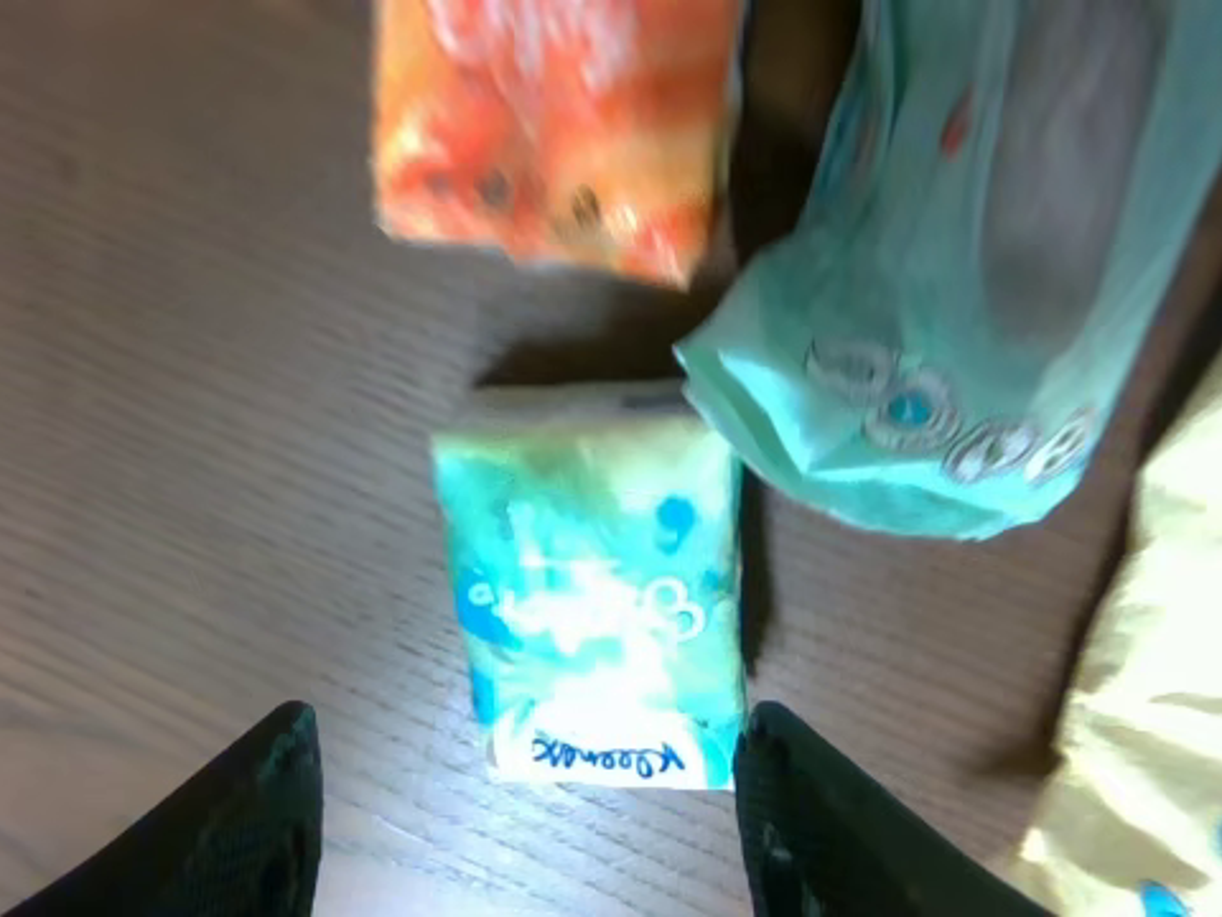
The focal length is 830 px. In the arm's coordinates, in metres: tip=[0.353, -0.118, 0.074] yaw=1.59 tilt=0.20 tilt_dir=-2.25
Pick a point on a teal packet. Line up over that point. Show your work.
Teal packet: pixel (584, 469)
Spot straight below the gripper: (555, 577)
Offset right in the image ~ 0.003 m
Offset up in the image ~ 0.019 m
Image right, in the arm's axes = (cos(yaw), sin(yaw)) = (cos(1.59), sin(1.59)) = (-0.019, 1.000)
Image up, in the arm's axes = (-sin(yaw), cos(yaw)) = (-1.000, -0.019)
Move = offset right * image right + offset up * image up = 0.003 * (-0.019, 1.000) + 0.019 * (-1.000, -0.019) = (-0.019, 0.003) m
Target = tip + move = (0.353, -0.118) + (-0.019, 0.003) = (0.334, -0.115) m
Distance to move = sqrt((-0.019)**2 + 0.003**2) = 0.019 m
Already lined up (within 0.02 m)? 0.019 < 0.02, so yes
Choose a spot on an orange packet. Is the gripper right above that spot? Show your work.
Orange packet: pixel (556, 100)
Spot straight below the gripper: (555, 577)
Offset right in the image ~ -0.002 m
Offset up in the image ~ 0.073 m
Image right, in the arm's axes = (cos(yaw), sin(yaw)) = (cos(1.59), sin(1.59)) = (-0.019, 1.000)
Image up, in the arm's axes = (-sin(yaw), cos(yaw)) = (-1.000, -0.019)
Move = offset right * image right + offset up * image up = -0.002 * (-0.019, 1.000) + 0.073 * (-1.000, -0.019) = (-0.073, -0.003) m
Target = tip + move = (0.353, -0.118) + (-0.073, -0.003) = (0.280, -0.121) m
Distance to move = sqrt((-0.073)**2 + (-0.003)**2) = 0.073 m
Lined up (within 0.02 m)? 0.073 >= 0.02, so no
